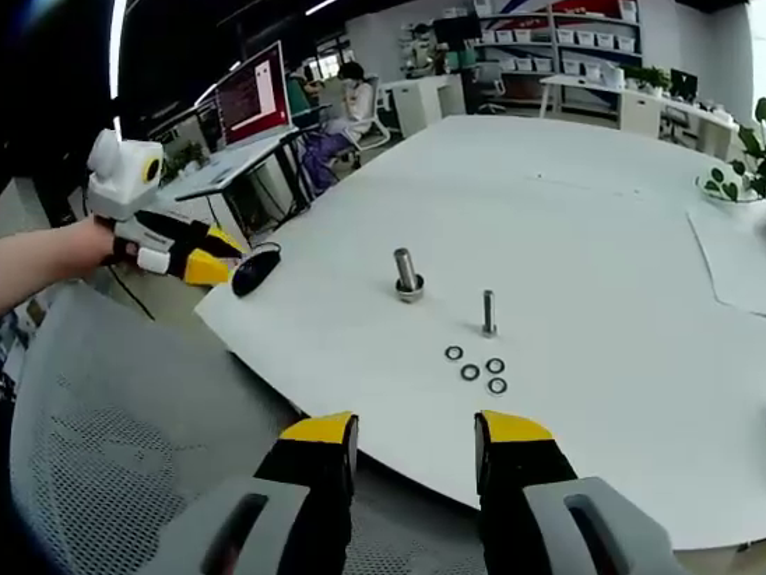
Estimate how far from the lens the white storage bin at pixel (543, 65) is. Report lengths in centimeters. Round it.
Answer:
367 cm
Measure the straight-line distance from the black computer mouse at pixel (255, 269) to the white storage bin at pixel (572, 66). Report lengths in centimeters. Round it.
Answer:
562 cm
